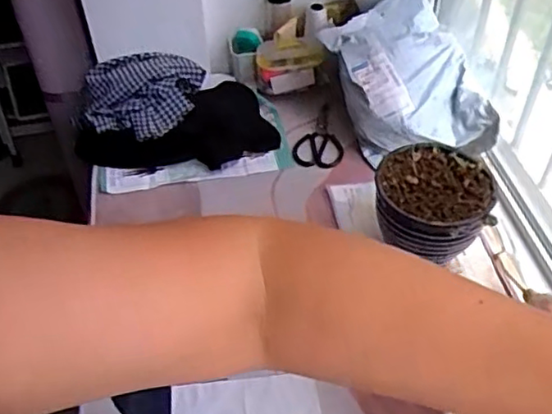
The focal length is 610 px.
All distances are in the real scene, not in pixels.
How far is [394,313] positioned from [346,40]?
967mm

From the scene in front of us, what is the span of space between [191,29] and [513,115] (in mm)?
704

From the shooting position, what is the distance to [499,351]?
10.91 inches

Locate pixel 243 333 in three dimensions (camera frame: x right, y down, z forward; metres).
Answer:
(-0.017, 0.064, 0.308)

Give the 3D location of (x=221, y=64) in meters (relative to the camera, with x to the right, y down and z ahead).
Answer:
(-0.124, -0.327, 1.404)

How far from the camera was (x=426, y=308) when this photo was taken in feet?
0.95

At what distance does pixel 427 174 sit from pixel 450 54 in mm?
363

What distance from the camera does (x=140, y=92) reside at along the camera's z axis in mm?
1247

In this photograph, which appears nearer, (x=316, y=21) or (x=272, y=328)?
(x=272, y=328)

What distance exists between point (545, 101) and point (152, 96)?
0.76 m

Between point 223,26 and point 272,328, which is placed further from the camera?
point 223,26

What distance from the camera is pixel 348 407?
0.85 meters

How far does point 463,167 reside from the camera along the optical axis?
977 millimetres

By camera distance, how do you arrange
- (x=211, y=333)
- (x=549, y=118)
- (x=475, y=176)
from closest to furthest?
(x=211, y=333)
(x=475, y=176)
(x=549, y=118)

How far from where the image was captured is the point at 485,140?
1.16m

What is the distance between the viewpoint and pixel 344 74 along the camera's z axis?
1.16 metres

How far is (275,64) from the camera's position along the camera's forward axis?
4.275ft

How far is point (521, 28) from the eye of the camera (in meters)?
1.17

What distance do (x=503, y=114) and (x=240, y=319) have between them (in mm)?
1022

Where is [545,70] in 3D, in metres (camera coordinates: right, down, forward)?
(0.482, -0.245, 1.100)

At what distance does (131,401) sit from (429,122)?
0.73m

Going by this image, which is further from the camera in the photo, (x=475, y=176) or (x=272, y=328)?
(x=475, y=176)

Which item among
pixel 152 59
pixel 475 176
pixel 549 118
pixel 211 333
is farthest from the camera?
pixel 152 59
